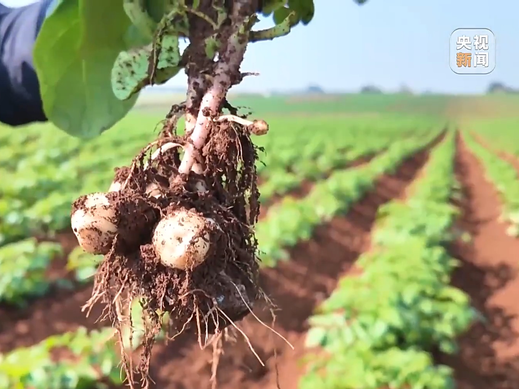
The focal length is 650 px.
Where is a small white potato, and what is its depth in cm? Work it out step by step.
Pixel: (182, 239)
Edges: (162, 263), (201, 216)
Size in pixels = √((201 − 162)² + (263 − 216)²) = 61 px
Actual size ≈ 4.8 cm
Depth = focal length × actual size ÷ size in pixels = 650 × 4.8 ÷ 61 = 51.1 cm
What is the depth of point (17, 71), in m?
0.675
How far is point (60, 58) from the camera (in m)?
0.560
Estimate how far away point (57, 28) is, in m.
0.547
